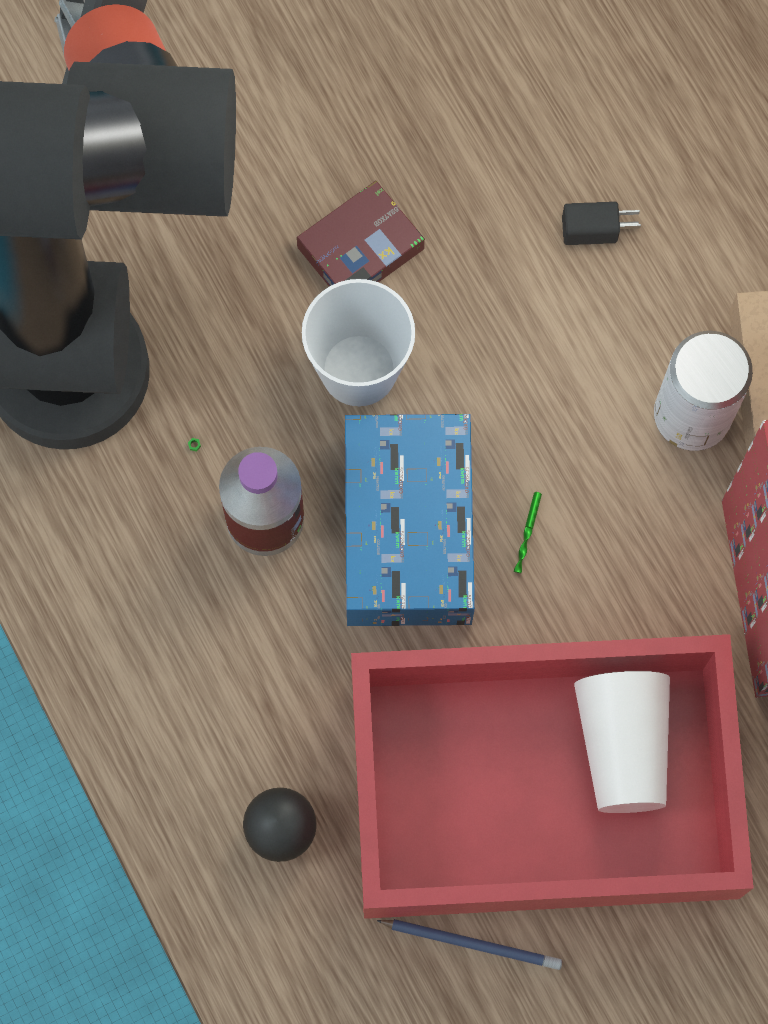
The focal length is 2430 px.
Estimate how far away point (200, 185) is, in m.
1.709
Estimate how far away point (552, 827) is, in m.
1.949
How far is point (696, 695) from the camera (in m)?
1.979
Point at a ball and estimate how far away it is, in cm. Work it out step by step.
Position in the image: (279, 824)
Edge pixels: (253, 799), (305, 850)
Size in the image = √((305 - 253)² + (850 - 799)²) = 73 px
True size ≈ 5.7 cm
Depth = focal length · true size / size in the image = 2430 · 5.7 / 73 = 189.7 cm
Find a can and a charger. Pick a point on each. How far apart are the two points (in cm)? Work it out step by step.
Can: pixel (702, 390), depth ≈ 192.3 cm
Charger: pixel (594, 223), depth ≈ 205.6 cm
Offset across the image ≈ 16.6 cm
Depth offset = 205.6 - 192.3 = 13.3 cm
Total distance = √(offset across the image² + depth offset²) = √(16.6² + 13.3²) = 21.3 cm
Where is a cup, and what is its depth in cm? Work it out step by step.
Position in the image: (626, 738)
Edge pixels: (622, 672), (622, 812)
Size in the image = 812 - 672 = 140 px
True size ≈ 11.1 cm
Depth = focal length · true size / size in the image = 2430 · 11.1 / 140 = 192.7 cm
